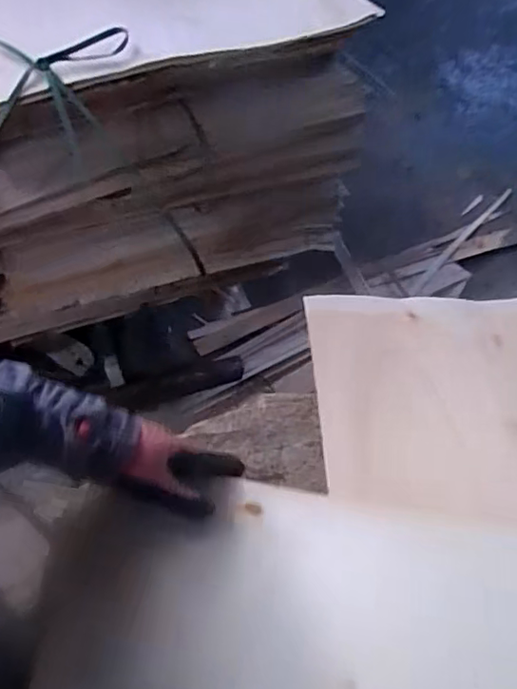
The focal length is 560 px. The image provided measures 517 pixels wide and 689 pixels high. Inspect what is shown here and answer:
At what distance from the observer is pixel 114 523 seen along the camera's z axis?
425mm

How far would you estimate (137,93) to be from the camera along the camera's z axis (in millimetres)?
848

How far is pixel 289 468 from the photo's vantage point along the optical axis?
55.1 centimetres

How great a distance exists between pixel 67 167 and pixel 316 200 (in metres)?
0.493

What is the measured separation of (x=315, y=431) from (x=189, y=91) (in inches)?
23.58

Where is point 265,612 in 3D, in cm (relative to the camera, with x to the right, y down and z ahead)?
(0.4, 20.2, 42.0)

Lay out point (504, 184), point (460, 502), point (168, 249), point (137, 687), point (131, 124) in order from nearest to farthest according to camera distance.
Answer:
point (137, 687) < point (460, 502) < point (131, 124) < point (168, 249) < point (504, 184)

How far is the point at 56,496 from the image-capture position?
41.2cm

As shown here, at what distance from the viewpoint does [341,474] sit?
541 millimetres

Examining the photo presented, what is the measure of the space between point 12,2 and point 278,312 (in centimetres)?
91.3

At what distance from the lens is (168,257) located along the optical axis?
0.948m

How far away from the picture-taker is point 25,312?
35.03 inches

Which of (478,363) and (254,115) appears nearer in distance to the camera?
(478,363)

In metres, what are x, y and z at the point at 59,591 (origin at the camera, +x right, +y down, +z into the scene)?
(-0.149, 0.185, 0.401)

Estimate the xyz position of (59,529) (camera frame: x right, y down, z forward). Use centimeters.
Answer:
(-15.3, 14.2, 41.2)

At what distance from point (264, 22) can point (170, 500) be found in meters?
0.845

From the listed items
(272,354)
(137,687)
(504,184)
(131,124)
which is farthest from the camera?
(504,184)

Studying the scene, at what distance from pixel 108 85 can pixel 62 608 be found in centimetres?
62.6

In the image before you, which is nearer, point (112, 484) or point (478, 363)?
point (112, 484)

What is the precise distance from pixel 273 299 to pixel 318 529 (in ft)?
3.590

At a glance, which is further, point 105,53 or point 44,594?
point 105,53

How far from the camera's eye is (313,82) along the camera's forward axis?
3.194 ft

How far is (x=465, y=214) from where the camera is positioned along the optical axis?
2.033 meters
